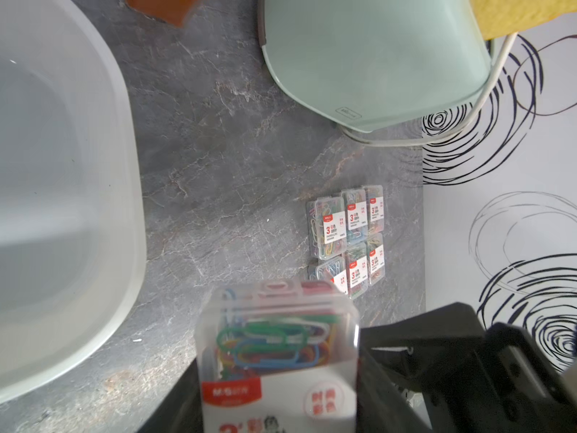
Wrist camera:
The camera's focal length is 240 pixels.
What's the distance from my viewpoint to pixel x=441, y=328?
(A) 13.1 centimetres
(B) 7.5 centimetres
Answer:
(A)
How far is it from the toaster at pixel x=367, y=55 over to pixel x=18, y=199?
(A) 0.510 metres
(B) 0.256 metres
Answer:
(B)
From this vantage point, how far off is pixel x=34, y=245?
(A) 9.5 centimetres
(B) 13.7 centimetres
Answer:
(B)
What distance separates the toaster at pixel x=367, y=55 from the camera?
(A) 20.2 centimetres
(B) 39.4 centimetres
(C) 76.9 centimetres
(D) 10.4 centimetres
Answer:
(A)
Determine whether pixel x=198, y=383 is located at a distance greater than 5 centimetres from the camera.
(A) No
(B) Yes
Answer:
(B)
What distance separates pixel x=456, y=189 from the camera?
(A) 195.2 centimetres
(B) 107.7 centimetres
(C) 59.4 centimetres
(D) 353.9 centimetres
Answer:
(C)
